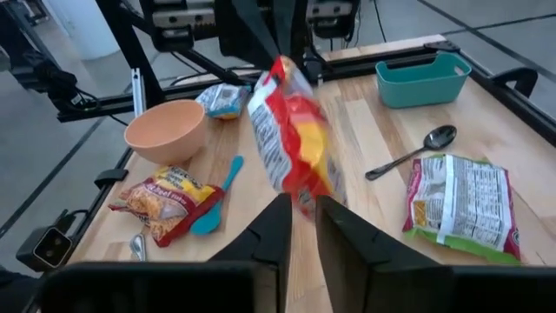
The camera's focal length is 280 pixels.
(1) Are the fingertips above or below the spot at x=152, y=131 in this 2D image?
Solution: below
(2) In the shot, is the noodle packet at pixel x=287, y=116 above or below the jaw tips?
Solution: above
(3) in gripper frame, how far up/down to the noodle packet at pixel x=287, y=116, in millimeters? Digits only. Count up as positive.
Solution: 26
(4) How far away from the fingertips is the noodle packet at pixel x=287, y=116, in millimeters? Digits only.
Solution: 49
